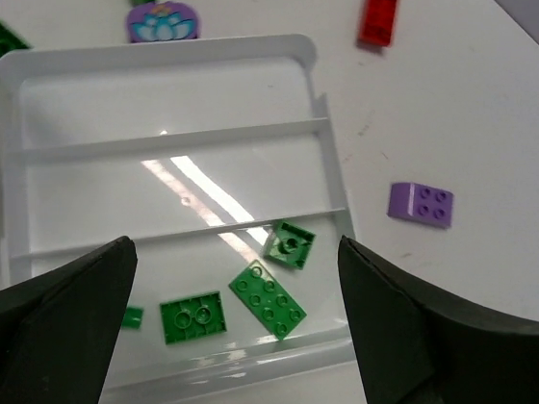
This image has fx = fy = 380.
1. Sweeping upward from the bottom border of the picture, would the purple lego at <421, 204> be reached after the red lego at <378, 13>?
no
2. After spinning the image a full circle, would the red lego at <378, 13> lie right or left of centre?
right
3. Which side should I shove the red lego at <378, 13> from, right or left, so it slides out of the frame across the more distant side edge?
right
4. Suppose the photo is turned upside down. Does the red lego at <378, 13> end up nearer the top than the purple lego at <421, 204>?
no
